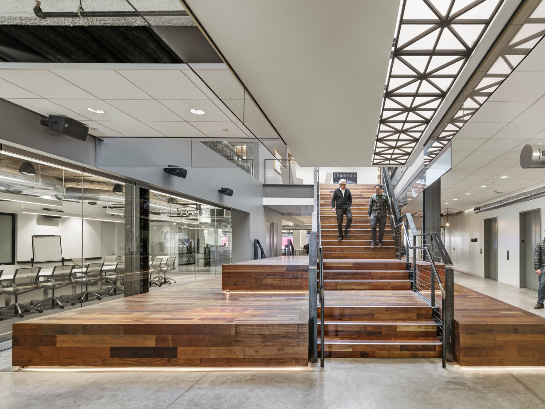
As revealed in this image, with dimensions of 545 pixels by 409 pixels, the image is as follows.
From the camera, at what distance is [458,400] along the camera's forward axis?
3.10 m

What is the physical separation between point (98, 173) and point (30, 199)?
1.38 meters

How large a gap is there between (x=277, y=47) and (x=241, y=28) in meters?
0.36

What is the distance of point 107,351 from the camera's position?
13.7 ft

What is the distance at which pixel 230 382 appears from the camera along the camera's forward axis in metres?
3.67

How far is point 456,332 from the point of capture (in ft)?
13.2

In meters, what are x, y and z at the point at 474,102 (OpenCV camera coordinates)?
(2.39, -1.20, 4.07)

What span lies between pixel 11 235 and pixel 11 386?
7.16 ft

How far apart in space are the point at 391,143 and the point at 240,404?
4.53 metres

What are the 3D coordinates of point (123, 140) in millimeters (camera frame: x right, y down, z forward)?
(-2564, -1115, 6362)

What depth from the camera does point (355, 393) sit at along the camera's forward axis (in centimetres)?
331

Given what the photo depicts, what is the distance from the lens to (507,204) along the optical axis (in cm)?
1090

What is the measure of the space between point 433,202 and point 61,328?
7.69 meters

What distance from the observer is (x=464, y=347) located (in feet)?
12.8

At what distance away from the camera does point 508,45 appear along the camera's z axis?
2.86 metres

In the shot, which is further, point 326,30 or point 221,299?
point 221,299

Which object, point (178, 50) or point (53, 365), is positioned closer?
point (178, 50)

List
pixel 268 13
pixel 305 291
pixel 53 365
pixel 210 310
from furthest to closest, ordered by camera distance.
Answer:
pixel 305 291 > pixel 210 310 > pixel 53 365 > pixel 268 13

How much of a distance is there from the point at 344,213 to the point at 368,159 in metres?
1.93

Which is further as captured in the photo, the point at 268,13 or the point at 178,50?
the point at 178,50

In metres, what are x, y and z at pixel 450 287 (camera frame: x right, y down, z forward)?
(2.13, 0.99, 4.14)

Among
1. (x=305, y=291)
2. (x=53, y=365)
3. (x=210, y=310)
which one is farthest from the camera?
(x=305, y=291)

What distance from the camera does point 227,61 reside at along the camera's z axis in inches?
122
